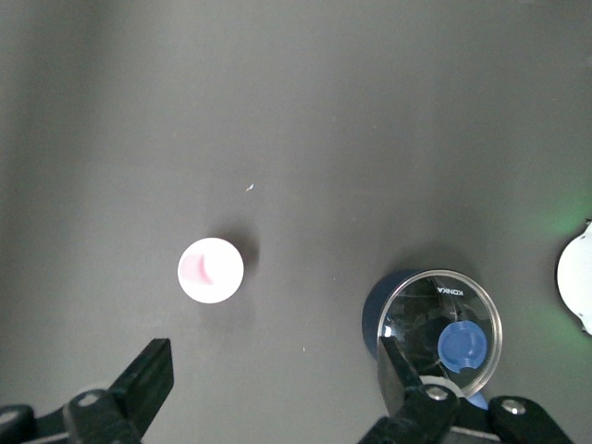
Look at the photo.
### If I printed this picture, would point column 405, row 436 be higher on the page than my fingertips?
No

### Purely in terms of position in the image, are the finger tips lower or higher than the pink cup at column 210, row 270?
Lower

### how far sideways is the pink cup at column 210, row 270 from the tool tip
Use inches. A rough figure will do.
Left: 4 in

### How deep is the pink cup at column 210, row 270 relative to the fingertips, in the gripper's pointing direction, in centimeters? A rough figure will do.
29 cm

